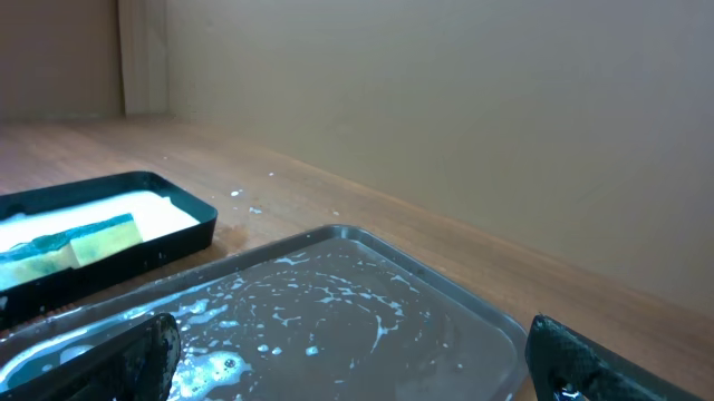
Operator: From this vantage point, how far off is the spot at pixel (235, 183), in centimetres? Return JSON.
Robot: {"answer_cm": 63.6}
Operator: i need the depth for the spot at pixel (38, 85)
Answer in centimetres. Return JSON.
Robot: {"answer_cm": 77.2}
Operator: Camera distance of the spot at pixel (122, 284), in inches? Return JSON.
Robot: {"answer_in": 14.3}
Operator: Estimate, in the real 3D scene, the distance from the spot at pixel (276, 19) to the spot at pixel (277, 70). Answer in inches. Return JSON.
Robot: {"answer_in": 3.9}
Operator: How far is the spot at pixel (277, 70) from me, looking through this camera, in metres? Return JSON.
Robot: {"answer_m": 0.761}
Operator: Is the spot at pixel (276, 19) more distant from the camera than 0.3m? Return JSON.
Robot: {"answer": true}
